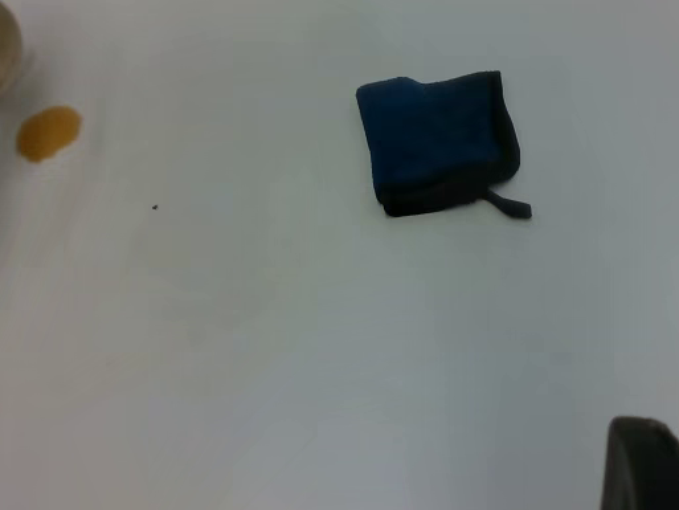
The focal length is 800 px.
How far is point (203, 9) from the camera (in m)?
0.687
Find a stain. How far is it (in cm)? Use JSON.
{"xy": [48, 131], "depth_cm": 62.6}
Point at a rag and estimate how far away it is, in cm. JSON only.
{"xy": [436, 142], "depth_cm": 58.5}
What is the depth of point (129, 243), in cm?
56.8
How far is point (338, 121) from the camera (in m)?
0.615
